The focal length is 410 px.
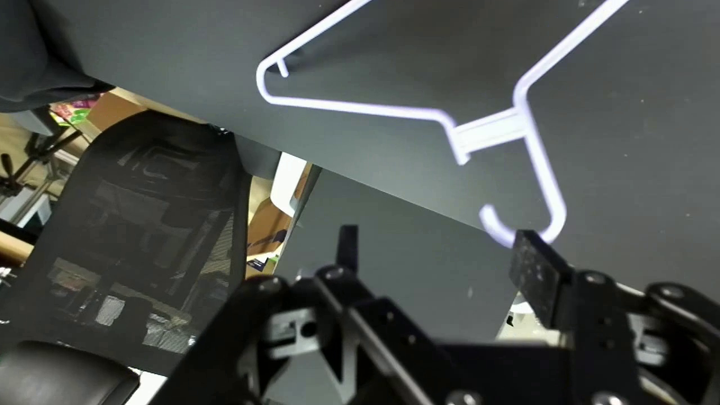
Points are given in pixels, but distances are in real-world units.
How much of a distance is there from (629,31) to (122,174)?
956 mm

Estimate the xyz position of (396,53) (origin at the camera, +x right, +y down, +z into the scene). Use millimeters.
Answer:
(25, -108, 295)

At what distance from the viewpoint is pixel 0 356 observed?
0.744m

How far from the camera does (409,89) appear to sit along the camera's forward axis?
0.323 meters

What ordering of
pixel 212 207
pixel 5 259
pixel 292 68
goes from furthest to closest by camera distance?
pixel 5 259 → pixel 212 207 → pixel 292 68

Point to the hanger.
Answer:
(490, 131)

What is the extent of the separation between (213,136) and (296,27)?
706 millimetres

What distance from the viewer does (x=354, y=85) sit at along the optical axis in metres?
0.338

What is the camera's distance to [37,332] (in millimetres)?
778

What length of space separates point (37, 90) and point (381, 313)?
0.526 meters

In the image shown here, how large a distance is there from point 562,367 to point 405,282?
0.683 m

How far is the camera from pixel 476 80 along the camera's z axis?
0.966ft

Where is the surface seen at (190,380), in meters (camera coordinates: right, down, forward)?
(-0.034, 0.035, 0.081)

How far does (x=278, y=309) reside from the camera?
0.365ft

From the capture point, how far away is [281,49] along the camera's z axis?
329 millimetres

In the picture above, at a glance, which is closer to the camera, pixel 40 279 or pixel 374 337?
pixel 374 337

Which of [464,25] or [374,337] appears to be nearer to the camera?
[374,337]

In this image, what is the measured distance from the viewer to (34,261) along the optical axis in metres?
0.840
